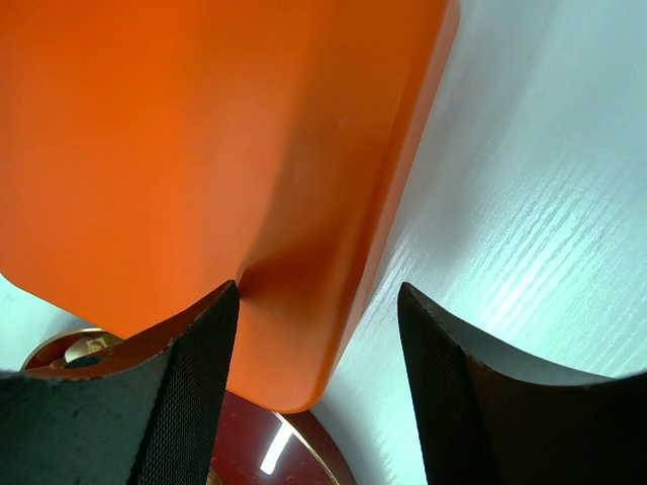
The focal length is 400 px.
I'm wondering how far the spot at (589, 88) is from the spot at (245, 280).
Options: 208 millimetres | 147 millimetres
147 millimetres
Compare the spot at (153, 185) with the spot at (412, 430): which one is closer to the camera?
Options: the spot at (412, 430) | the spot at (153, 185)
the spot at (153, 185)
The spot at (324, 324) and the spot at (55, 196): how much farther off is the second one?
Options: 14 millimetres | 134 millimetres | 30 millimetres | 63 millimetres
30 millimetres
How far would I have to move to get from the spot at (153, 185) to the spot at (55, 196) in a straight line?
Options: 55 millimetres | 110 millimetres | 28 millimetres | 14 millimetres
55 millimetres
